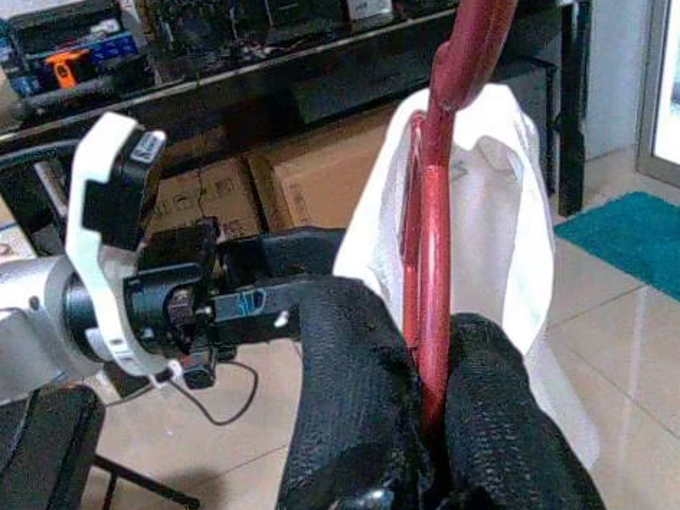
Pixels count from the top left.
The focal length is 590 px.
Between the spot at pixel (x=143, y=22) and the spot at pixel (x=443, y=113), which is at greater depth?

My answer is the spot at pixel (x=143, y=22).

Which has the lower depth value, the spot at pixel (x=504, y=7) or the spot at pixel (x=43, y=36)?

The spot at pixel (x=504, y=7), by the look of it.

Guess how far the spot at pixel (x=669, y=29) is from the lens. (in cm)

It's roughly 143cm from the lens.

In the actual world, the spot at pixel (x=143, y=22) is how far from the spot at pixel (x=669, y=29)? (in cm)

approx 130cm

Who's closer to the camera, the spot at pixel (x=107, y=41) or the spot at pixel (x=326, y=314)?

The spot at pixel (x=326, y=314).

How far is the spot at pixel (x=443, y=113) from the spot at pixel (x=43, y=36)? (in cm)

They're about 137cm apart.

